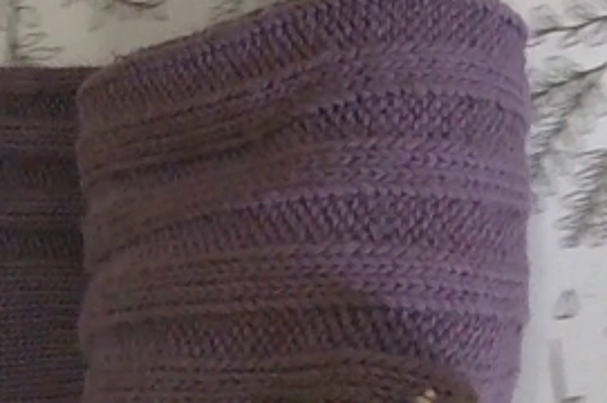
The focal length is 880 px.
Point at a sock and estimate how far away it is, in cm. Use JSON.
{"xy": [307, 186], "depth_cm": 9.1}
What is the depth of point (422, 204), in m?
0.09
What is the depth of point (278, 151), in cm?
9.5
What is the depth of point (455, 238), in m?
0.09
